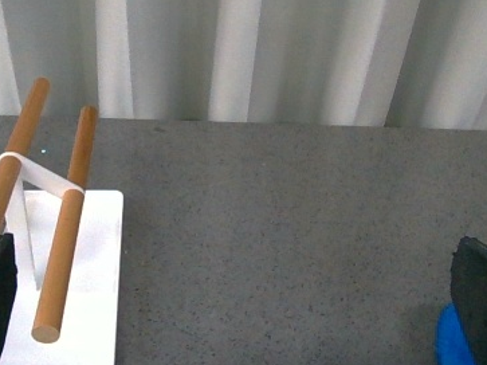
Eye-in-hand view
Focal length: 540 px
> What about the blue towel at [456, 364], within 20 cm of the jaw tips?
No
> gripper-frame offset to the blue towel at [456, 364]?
Right by 18.8 cm, down by 25.5 cm, forward by 17.2 cm
